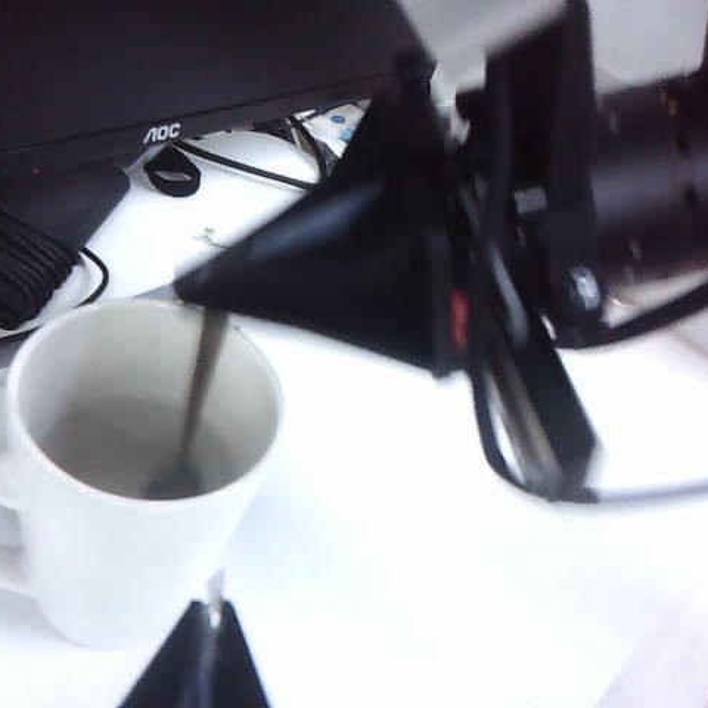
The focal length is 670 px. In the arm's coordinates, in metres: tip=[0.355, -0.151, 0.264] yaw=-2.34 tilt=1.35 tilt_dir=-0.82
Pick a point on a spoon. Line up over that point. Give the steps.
Spoon: pixel (195, 403)
Where the gripper would land: below the image
Offset right in the image ≈ -0.003 m
Offset up in the image ≈ 0.122 m
Image right, in the arm's axes = (cos(yaw), sin(yaw)) = (cos(-2.34), sin(-2.34)) = (-0.696, -0.718)
Image up, in the arm's axes = (-sin(yaw), cos(yaw)) = (0.718, -0.696)
Move = offset right × image right + offset up × image up = -0.003 × (-0.696, -0.718) + 0.122 × (0.718, -0.696) = (0.090, -0.083) m
Goal = tip + move = (0.355, -0.151) + (0.090, -0.083) = (0.445, -0.234) m
Length of the move = √(0.090² + (-0.083)²) = 0.122 m
Lined up before moving (within 0.02 m)? 0.122 ≥ 0.02, so no
